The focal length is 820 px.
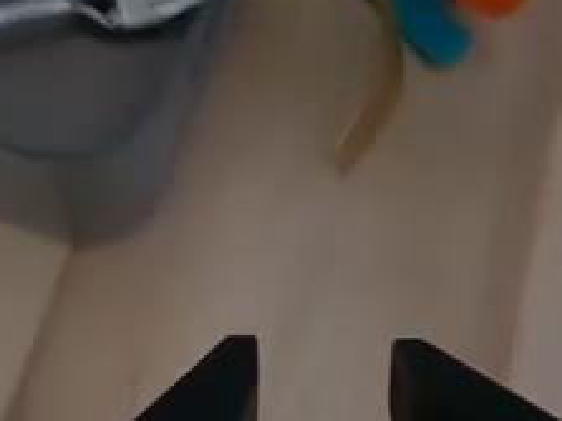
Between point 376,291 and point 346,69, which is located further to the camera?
point 346,69

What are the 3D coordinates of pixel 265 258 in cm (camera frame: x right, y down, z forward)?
(-0.5, 1.5, 25.3)

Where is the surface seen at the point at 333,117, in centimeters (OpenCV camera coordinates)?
(1.7, -3.1, 27.4)

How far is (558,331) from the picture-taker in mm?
255

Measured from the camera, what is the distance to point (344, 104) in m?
0.276

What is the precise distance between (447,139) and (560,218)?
0.045m

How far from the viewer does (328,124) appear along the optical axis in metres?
0.273

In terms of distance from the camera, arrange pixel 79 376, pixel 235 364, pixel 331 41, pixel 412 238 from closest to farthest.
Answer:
pixel 235 364
pixel 79 376
pixel 412 238
pixel 331 41

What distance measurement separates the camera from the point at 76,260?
0.809 feet

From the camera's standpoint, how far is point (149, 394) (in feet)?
0.770

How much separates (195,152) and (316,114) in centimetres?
4.2

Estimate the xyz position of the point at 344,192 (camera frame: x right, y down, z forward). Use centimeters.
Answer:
(2.0, -0.5, 26.4)

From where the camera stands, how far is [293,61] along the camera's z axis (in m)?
0.280

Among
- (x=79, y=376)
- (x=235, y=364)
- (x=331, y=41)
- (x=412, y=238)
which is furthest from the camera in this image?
(x=331, y=41)

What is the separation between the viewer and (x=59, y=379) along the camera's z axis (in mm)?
234

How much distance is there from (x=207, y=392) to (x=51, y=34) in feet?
0.705

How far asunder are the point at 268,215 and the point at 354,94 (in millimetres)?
53

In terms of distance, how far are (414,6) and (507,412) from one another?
224 mm

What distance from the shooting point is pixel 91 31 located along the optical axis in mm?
276

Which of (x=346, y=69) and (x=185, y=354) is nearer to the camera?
(x=185, y=354)

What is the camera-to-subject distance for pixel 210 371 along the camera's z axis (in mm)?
92

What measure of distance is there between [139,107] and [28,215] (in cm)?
5.1
